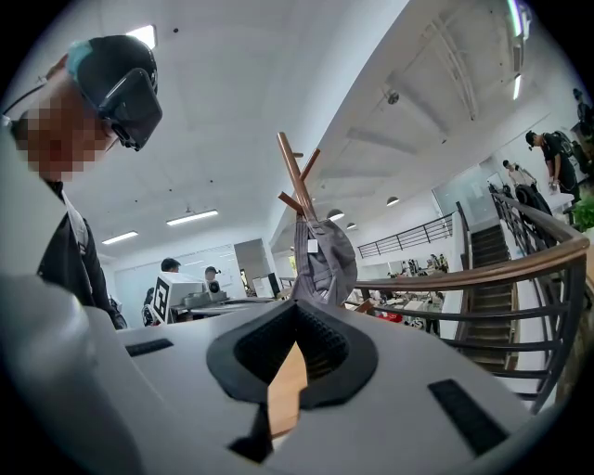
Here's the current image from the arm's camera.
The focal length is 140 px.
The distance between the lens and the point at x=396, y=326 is 6.0 cm.
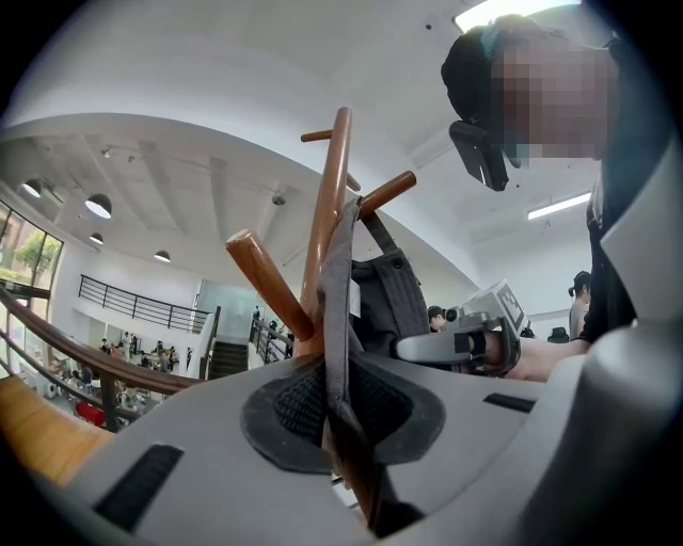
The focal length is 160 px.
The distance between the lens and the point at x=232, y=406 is 4.5 cm.
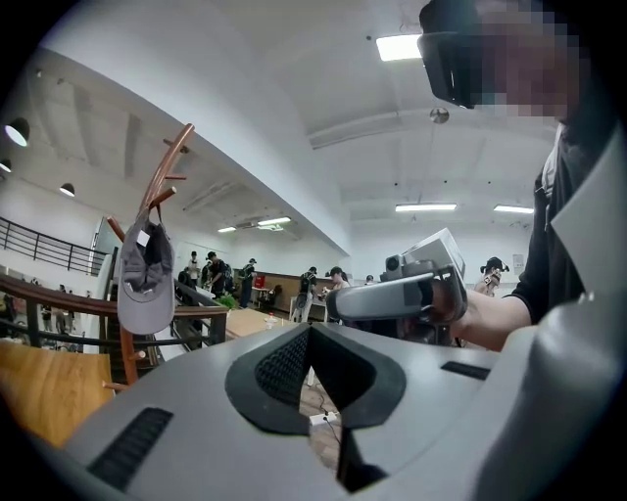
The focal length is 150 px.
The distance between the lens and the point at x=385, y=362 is 5.2 cm.
